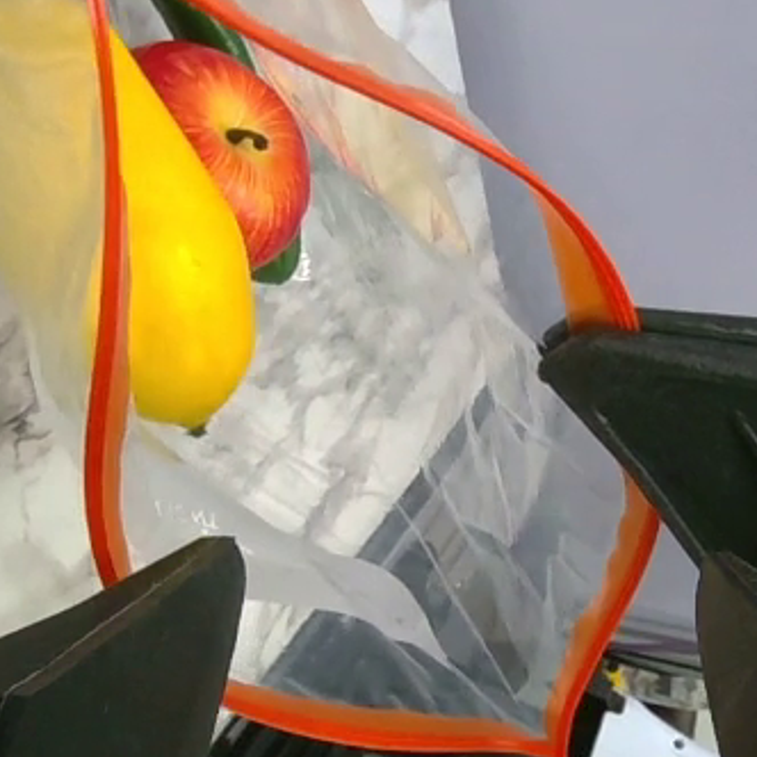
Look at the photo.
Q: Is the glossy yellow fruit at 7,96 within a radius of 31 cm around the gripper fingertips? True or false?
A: true
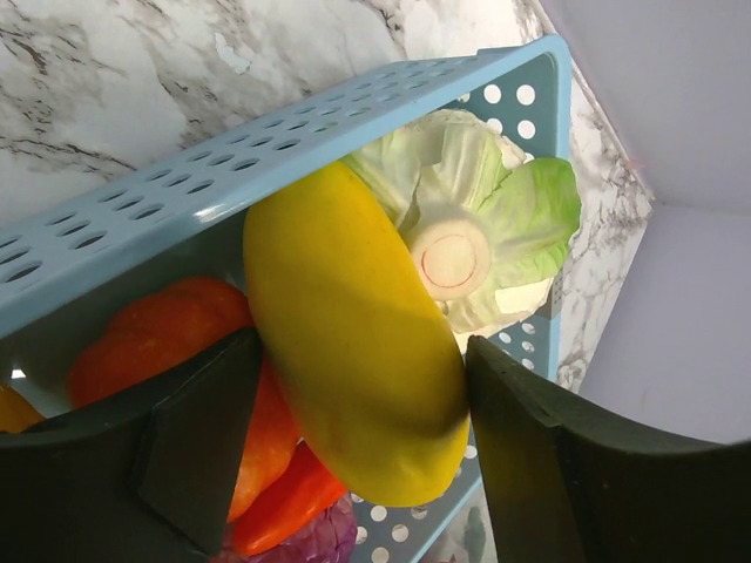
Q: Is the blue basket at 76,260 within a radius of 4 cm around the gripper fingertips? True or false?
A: false
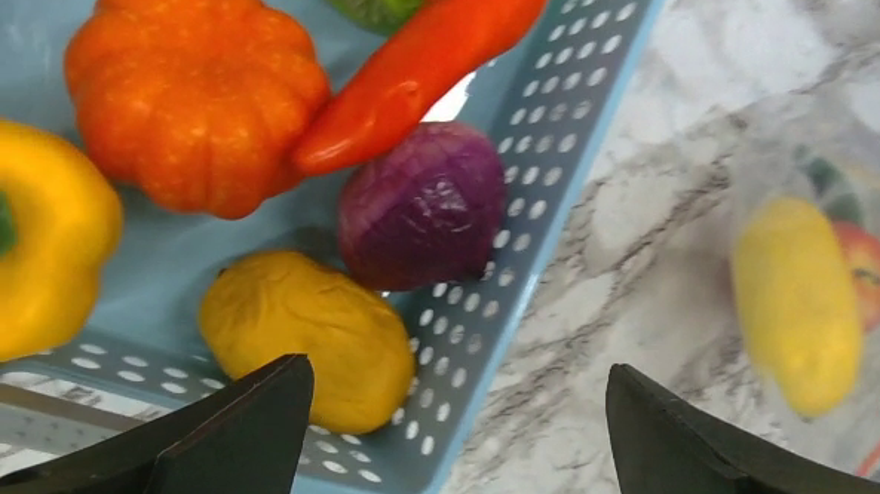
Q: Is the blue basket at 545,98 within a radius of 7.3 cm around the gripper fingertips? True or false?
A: false
